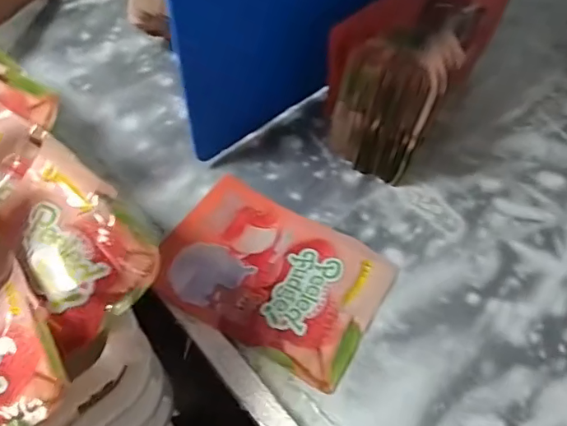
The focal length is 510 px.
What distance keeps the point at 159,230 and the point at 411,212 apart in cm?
28.6

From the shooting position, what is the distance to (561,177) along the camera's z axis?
0.60 m

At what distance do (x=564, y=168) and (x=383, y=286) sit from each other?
287 mm

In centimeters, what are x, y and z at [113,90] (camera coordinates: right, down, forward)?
(-23.7, -17.0, 70.8)

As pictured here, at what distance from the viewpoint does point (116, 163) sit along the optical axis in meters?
0.63

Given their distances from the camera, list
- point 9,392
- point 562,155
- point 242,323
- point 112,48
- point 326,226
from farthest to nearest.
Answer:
point 112,48 → point 562,155 → point 326,226 → point 242,323 → point 9,392

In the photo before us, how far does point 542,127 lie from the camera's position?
647 millimetres

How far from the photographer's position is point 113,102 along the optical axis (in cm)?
69.4

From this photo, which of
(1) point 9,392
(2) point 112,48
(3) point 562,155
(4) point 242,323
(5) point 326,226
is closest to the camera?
(1) point 9,392

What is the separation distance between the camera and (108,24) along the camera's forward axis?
0.80 meters

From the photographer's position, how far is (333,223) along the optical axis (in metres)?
0.57

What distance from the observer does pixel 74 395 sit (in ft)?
1.24

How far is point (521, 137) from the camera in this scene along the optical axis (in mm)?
637

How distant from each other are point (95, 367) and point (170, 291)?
12.9 centimetres

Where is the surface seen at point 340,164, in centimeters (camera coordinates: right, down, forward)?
(7.0, -5.9, 61.6)

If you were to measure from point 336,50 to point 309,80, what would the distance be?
0.14 metres

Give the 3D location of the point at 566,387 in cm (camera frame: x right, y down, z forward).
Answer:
(25.8, 15.9, 45.7)

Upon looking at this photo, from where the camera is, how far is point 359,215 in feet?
1.88

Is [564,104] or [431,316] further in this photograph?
[564,104]

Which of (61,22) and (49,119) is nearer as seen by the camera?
(49,119)

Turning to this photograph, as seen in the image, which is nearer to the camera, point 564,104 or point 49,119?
point 49,119

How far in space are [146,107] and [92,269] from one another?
34.2 centimetres

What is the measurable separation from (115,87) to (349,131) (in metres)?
0.35
